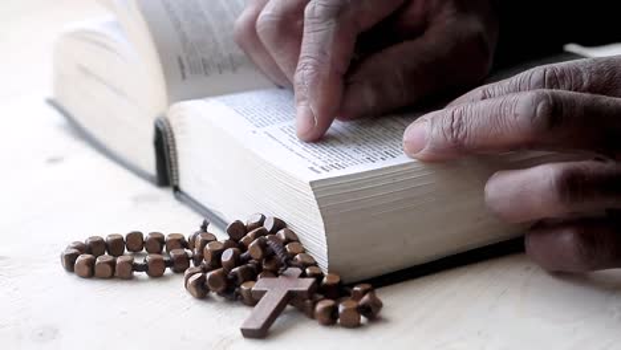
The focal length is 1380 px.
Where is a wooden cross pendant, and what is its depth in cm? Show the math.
Position in the image: (275, 300)
Opposite edges: (242, 333), (300, 271)
Apparent size = √((300 − 242)² + (333 − 271)²) = 85 px
Physical size ≈ 3.7 cm
Distance = focal length × physical size / apparent size = 1380 × 3.7 / 85 = 60.1 cm
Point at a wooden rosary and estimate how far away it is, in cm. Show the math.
Position in the image: (234, 269)
Opposite edges: (72, 243), (380, 301)
Apparent size = √((380 − 72)² + (301 − 243)²) = 313 px
Physical size ≈ 14.0 cm
Distance = focal length × physical size / apparent size = 1380 × 14.0 / 313 = 61.7 cm
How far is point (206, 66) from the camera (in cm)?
76.7
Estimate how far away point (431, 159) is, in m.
0.623
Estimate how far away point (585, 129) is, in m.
0.588
